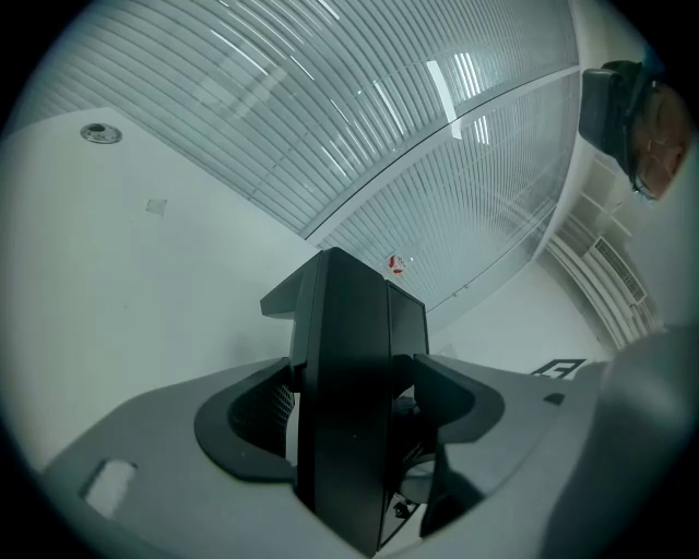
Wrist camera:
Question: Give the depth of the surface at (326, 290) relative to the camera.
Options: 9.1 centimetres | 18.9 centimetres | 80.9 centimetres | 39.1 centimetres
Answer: 9.1 centimetres

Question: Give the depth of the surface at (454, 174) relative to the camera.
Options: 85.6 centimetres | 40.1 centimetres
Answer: 40.1 centimetres

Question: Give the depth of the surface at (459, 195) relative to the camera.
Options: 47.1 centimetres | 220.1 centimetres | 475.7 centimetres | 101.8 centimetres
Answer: 47.1 centimetres

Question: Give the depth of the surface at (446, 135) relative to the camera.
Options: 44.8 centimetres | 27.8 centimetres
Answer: 27.8 centimetres

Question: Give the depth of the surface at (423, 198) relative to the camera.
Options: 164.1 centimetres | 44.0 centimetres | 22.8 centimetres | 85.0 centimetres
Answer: 44.0 centimetres

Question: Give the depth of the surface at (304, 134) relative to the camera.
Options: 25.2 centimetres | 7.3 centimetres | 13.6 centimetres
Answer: 25.2 centimetres

